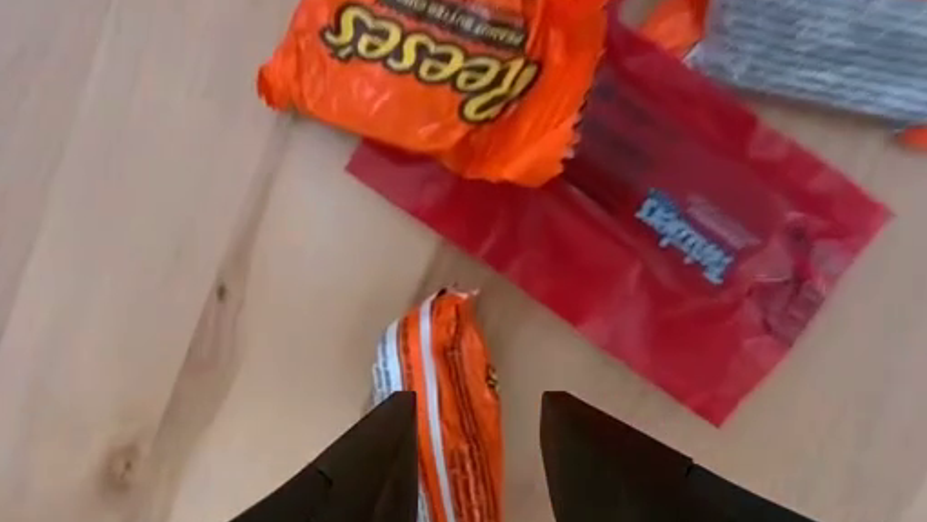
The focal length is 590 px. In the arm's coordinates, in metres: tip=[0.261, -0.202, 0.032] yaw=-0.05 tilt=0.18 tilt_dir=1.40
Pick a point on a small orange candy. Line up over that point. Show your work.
Small orange candy: pixel (446, 377)
Spot straight below the gripper: (465, 382)
Offset right in the picture ≈ -0.005 m
Offset up in the picture ≈ 0.001 m
Picture right, in the arm's axes = (cos(yaw), sin(yaw)) = (cos(-0.05), sin(-0.05)) = (0.999, -0.050)
Picture up, in the arm's axes = (-sin(yaw), cos(yaw)) = (0.050, 0.999)
Move = offset right × picture right + offset up × picture up = -0.005 × (0.999, -0.050) + 0.001 × (0.050, 0.999) = (-0.005, 0.001) m
New position = tip + move = (0.261, -0.202) + (-0.005, 0.001) = (0.256, -0.201) m
Distance to move = √((-0.005)² + 0.001²) = 0.005 m
Lined up before the move (within 0.02 m)? 0.005 < 0.02, so yes
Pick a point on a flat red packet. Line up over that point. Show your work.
Flat red packet: pixel (675, 239)
Spot straight below the gripper: (465, 382)
Offset right in the picture ≈ 0.047 m
Offset up in the picture ≈ 0.032 m
Picture right, in the arm's axes = (cos(yaw), sin(yaw)) = (cos(-0.05), sin(-0.05)) = (0.999, -0.050)
Picture up, in the arm's axes = (-sin(yaw), cos(yaw)) = (0.050, 0.999)
Move = offset right × picture right + offset up × picture up = 0.047 × (0.999, -0.050) + 0.032 × (0.050, 0.999) = (0.049, 0.030) m
New position = tip + move = (0.261, -0.202) + (0.049, 0.030) = (0.310, -0.172) m
Distance to move = √(0.049² + 0.030²) = 0.057 m
Lined up before the move (within 0.02 m)? 0.057 ≥ 0.02, so no
